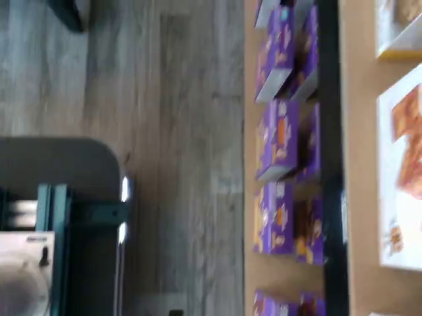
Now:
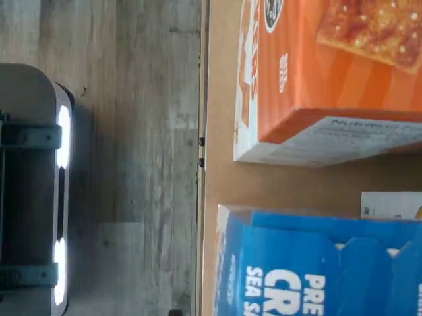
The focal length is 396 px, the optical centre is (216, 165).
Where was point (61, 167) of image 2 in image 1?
[120, 243]
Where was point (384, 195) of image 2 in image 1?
out of view
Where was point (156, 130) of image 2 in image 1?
[199, 195]
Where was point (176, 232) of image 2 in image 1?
[220, 303]
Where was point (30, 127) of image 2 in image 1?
[97, 204]
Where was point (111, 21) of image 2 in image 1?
[155, 89]
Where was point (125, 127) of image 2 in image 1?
[168, 192]
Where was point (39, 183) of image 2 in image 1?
[100, 260]
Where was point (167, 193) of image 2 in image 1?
[210, 261]
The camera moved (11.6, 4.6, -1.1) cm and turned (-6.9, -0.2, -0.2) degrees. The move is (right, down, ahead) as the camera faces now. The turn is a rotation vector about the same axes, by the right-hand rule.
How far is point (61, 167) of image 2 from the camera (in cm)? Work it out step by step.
In image 1: (120, 243)
Lens distortion: small
Corrected for the turn = (120, 243) rotated by (6.9, 0.2, 0.2) degrees = (123, 194)
Shift in x = 123 - 61 = 62 px
Pixels from centre = 123 - 216 = -93 px
Depth = (focal length · move right - pixels from centre · move ahead) / shift = (396 · 11.6 - (-93) · (-1.1)) / 62 = (4593.6 - 102.3) / 62 = 4491.3 / 62 = 72.4 cm
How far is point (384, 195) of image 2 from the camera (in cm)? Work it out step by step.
In image 1: out of view, so can't triangulate
Depth ≈ 29.3 cm
